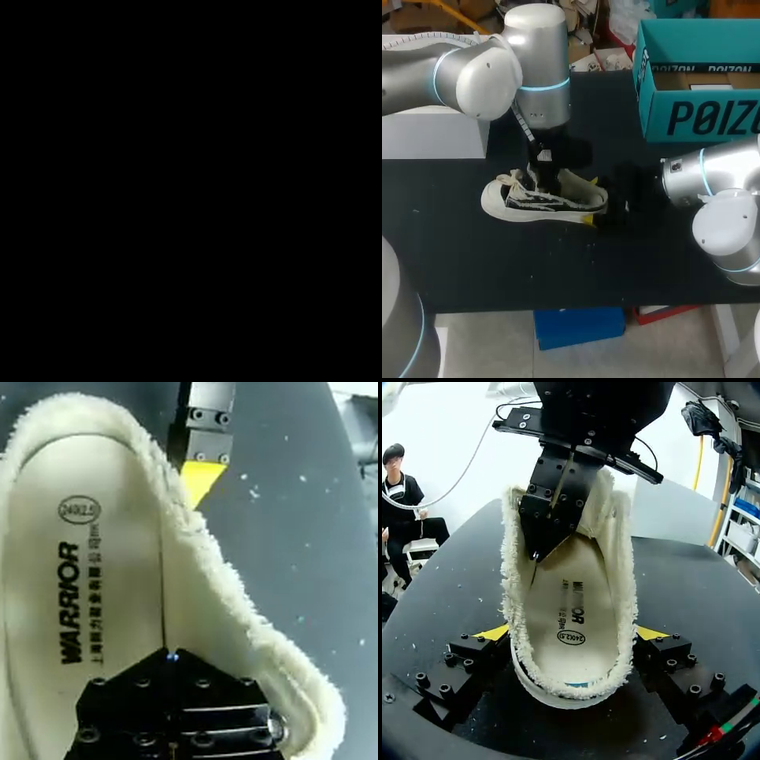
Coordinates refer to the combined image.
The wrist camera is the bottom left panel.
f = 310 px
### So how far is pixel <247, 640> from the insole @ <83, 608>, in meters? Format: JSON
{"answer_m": 0.067}

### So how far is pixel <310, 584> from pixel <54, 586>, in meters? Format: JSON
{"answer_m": 0.145}

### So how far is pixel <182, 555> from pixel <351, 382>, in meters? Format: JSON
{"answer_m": 1.750}

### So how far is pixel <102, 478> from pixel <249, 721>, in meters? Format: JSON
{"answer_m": 0.103}

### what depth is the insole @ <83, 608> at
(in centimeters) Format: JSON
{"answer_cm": 12.1}

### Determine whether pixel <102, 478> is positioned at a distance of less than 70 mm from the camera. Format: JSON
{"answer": false}

